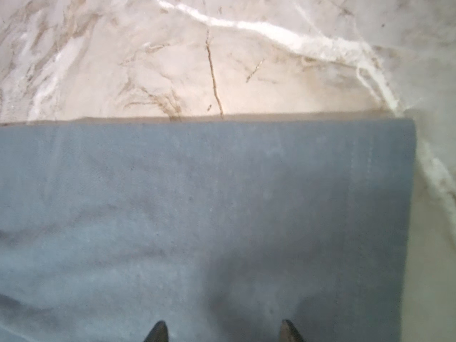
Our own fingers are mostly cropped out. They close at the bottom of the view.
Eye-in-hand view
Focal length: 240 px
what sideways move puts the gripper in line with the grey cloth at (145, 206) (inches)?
Left 1.7 in.
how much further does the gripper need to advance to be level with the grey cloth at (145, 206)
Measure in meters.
Around 0.060 m.
